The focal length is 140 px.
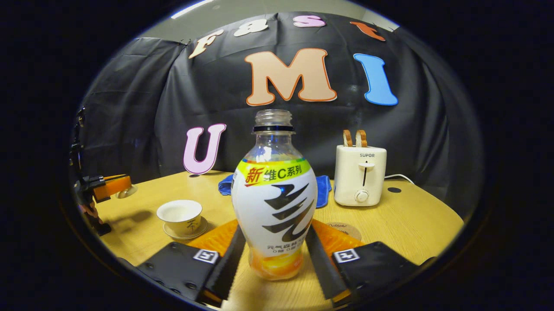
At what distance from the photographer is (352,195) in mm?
283

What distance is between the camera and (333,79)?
513mm

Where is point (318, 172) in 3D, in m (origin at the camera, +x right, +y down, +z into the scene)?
(0.191, 0.073, 0.604)

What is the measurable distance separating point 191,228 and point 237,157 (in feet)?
1.811

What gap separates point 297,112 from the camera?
0.580 m

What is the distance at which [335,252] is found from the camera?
0.214ft

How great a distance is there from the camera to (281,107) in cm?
59.3

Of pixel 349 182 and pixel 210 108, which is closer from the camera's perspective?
pixel 349 182

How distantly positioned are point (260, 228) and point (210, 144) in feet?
2.262

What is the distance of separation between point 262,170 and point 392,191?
19.56 inches

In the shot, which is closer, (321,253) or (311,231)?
(321,253)

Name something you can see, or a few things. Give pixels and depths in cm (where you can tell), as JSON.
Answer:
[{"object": "water bottle", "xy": [274, 203]}, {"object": "coaster", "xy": [343, 230]}, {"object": "toaster", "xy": [359, 174], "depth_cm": 27.2}]

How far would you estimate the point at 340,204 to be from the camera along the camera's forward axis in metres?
0.320

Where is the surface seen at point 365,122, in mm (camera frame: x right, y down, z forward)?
(397, -185, 507)

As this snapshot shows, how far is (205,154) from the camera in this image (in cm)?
73.4

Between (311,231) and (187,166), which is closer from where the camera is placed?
(311,231)

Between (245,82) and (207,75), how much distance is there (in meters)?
0.332

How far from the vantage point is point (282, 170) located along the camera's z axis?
8.2 centimetres
